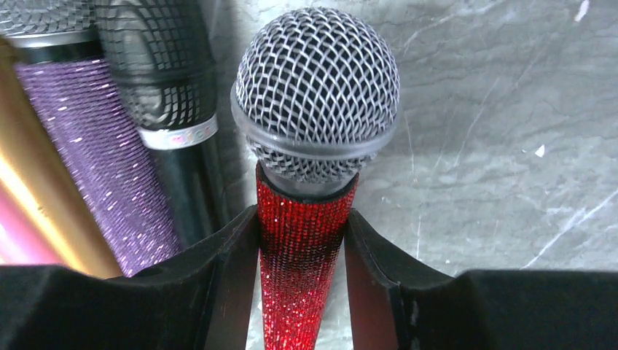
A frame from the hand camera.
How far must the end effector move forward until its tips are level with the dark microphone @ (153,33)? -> ~40 millimeters.
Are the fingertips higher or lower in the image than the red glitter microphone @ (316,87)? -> Lower.
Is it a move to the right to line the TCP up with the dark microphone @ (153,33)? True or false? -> False.
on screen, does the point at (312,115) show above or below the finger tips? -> Above.
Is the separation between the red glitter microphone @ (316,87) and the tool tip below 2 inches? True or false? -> False.
